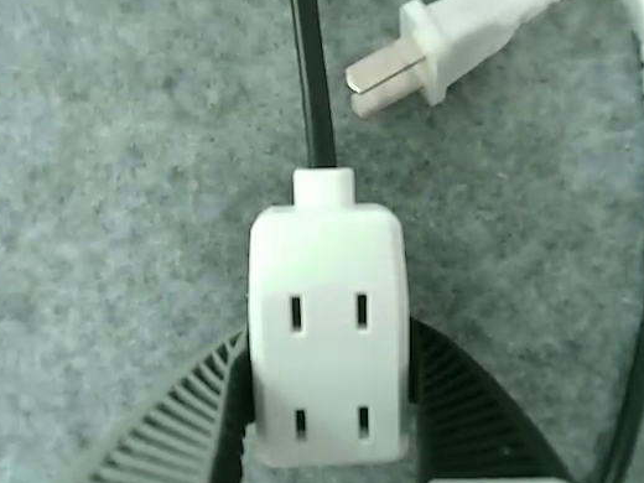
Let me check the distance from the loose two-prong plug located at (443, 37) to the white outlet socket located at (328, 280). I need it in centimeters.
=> 4.6 centimeters
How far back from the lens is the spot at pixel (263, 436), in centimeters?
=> The spot at pixel (263, 436) sits about 9.5 centimeters away.
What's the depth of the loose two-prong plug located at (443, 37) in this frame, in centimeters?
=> I'd say 9.7 centimeters.
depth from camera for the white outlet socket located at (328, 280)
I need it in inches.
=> The depth is 3.6 inches.
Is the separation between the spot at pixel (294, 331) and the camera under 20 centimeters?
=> Yes
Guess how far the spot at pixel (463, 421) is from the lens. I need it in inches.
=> 3.3 inches.
